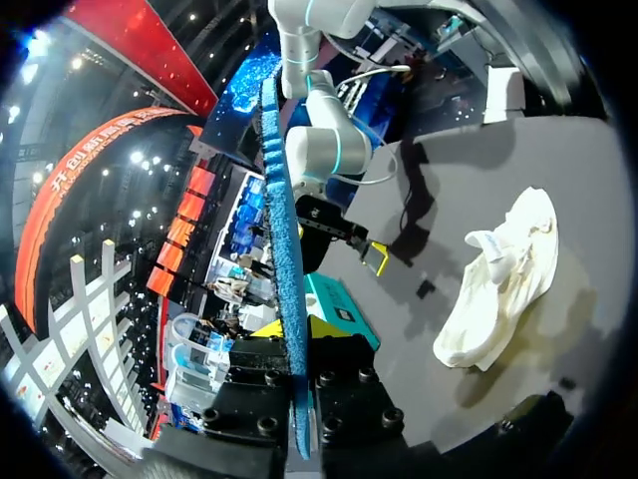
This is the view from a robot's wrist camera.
**Find the distance between pixel (182,162) and the camera. Give it in feet. Leave out the unit.**
15.4

**The insole @ (284,240): less than 0.3 ft from camera?**
yes

**I'd like the distance from the camera to pixel (300,133). Give it in feet. Leave out the unit.**
1.1

**What is the distance between the camera and pixel (190,189) (feet)? Leave out the unit.**
16.8

**Pick the farther one: pixel (180,352) or pixel (381,115).**
pixel (180,352)

**In terms of distance from the camera, by what margin does pixel (188,277) exceed pixel (383,106) (feet)? Leave out the unit.**
10.6

